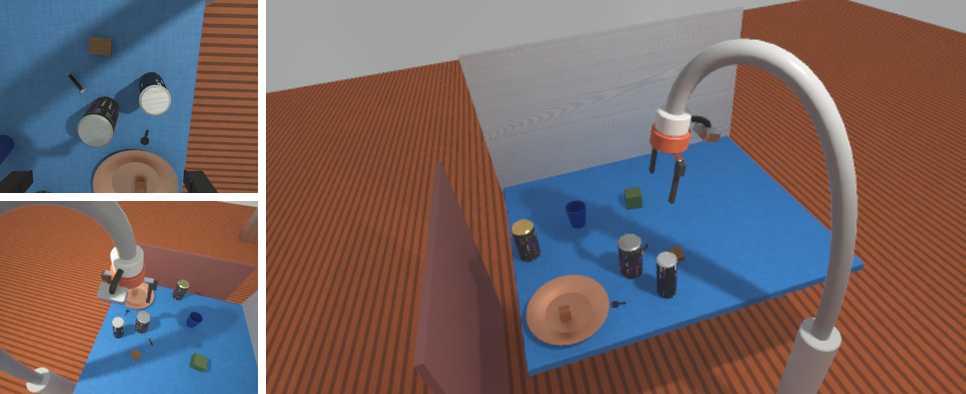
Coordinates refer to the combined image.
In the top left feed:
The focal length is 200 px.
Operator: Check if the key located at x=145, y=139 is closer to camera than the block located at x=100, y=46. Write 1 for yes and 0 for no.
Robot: 0
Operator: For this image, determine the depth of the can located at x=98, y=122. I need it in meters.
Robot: about 0.356 m
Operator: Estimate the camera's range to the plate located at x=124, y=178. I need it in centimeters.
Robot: about 52.7 cm
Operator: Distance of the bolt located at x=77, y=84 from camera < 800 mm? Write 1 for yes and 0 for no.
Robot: 1
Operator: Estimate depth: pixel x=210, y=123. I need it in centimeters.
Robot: about 120.6 cm
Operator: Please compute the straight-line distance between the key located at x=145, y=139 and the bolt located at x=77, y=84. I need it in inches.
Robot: about 8.2 in
